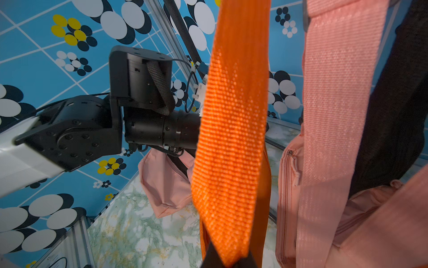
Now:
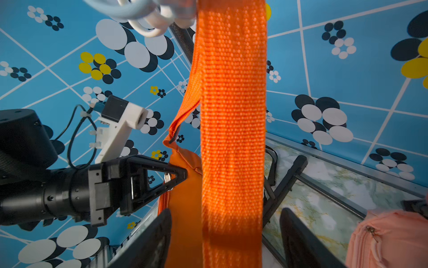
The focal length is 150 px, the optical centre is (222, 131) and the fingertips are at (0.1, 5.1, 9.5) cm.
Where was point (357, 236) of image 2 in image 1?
[284, 160]
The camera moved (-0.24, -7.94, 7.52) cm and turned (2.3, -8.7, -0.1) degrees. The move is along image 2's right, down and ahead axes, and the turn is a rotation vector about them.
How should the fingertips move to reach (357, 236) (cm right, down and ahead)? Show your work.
In image 1: (284, 160)
Lens distortion: small
Without the rotation = (284, 160) rotated by (-2.3, 8.7, 0.1) degrees = (313, 169)
Disparity in y = 169 − 236 = -67 px
Pixels from centre = 169 − 131 = 38 px
Depth = (focal length × move down − pixels from centre × move ahead) / disparity = (150 × (-7.94) − 38 × 7.52) / (-67) = (-1191 − 285.76) / (-67) = -1476.76 / (-67) = 22.0 cm
Right of the camera ≈ 19.9 cm
Down from the camera ≈ 14.5 cm
From the fingertips = (right, down, depth) − fingertips = (19.9, 14.5, 22.0) − (0.1, 5.1, 9.5) = (19.8, 9.4, 12.5) cm
Between the fingers? no
